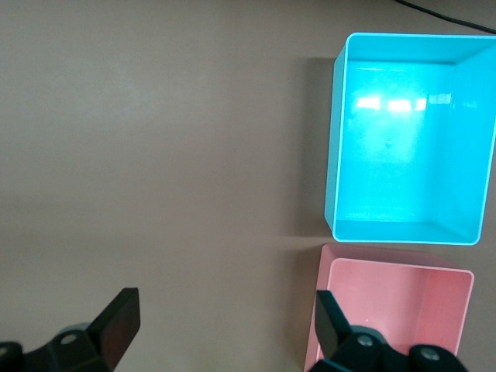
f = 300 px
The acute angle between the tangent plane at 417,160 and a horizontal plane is 0°.
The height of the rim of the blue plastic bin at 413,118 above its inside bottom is 4.1 in.
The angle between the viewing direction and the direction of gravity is 8°.
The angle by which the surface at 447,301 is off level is 85°.
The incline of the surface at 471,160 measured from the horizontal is 90°.
